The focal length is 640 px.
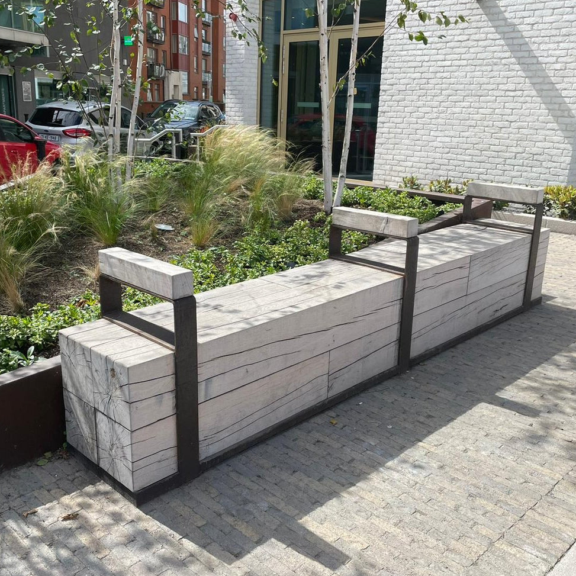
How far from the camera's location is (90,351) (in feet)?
9.34

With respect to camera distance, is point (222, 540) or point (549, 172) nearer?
point (222, 540)

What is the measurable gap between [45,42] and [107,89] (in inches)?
861

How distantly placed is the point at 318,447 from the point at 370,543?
805 mm

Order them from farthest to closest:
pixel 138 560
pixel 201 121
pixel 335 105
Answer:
1. pixel 201 121
2. pixel 335 105
3. pixel 138 560

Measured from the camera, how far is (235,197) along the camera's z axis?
647 centimetres

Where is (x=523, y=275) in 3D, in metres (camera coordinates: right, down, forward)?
(2.05, -0.11, 5.56)

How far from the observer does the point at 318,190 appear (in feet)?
26.1

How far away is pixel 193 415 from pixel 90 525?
626 mm

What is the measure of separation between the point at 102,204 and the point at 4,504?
302 cm

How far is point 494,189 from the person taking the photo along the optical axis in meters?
5.60

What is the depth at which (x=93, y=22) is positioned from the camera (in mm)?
6576

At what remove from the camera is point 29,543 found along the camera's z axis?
2629 mm

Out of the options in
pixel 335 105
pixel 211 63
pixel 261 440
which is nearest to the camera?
pixel 261 440

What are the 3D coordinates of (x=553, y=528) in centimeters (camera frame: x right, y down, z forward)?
(114, 104, 276)

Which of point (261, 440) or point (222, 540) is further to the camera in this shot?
point (261, 440)

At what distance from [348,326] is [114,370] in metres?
1.53

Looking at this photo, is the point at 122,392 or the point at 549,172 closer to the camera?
the point at 122,392

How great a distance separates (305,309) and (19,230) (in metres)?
2.59

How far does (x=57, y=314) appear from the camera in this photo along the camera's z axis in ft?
12.8

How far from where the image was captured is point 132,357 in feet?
9.04

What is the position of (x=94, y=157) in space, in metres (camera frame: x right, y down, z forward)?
(-1.84, -1.24, 6.12)

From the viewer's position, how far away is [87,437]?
3.05 metres
